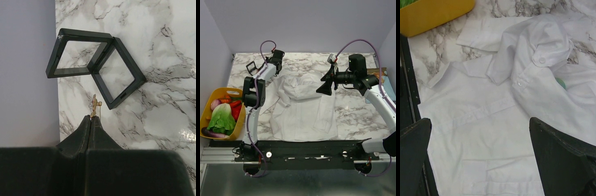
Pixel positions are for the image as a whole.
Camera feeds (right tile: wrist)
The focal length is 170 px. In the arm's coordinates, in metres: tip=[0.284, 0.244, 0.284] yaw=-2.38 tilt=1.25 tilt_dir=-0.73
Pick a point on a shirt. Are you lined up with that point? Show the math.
Shirt: pixel (489, 98)
Going straight down, the gripper lands at: (511, 148)
Error right in the picture ≈ -0.049 m
Error up in the picture ≈ 0.125 m
Picture right, in the arm's axes = (cos(yaw), sin(yaw)) = (cos(-2.38), sin(-2.38)) = (-0.724, -0.690)
Picture up, in the arm's axes = (-sin(yaw), cos(yaw)) = (0.690, -0.724)
Move = error right * picture right + error up * picture up = -0.049 * (-0.724, -0.690) + 0.125 * (0.690, -0.724) = (0.122, -0.057) m
Target = tip + move = (0.284, 0.244) + (0.122, -0.057) = (0.406, 0.187) m
Length of the move = sqrt(0.122^2 + (-0.057)^2) = 0.135 m
Lined up (within 0.02 m)? 0.135 >= 0.02, so no
